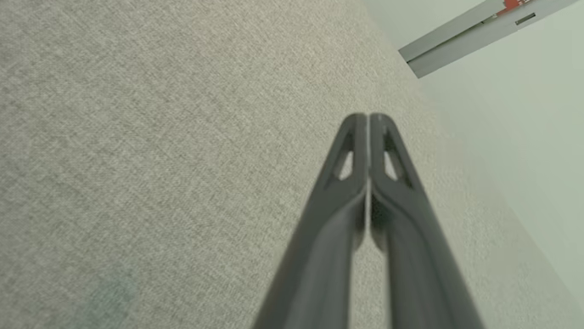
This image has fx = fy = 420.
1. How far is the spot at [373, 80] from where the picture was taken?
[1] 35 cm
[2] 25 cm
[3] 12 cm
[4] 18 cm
1
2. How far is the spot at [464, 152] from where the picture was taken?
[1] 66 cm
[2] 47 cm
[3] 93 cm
2
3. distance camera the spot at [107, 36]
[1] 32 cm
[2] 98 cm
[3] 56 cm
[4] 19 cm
4
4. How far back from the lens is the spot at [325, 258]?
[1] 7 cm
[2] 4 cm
1
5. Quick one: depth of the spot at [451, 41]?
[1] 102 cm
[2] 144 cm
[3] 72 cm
3
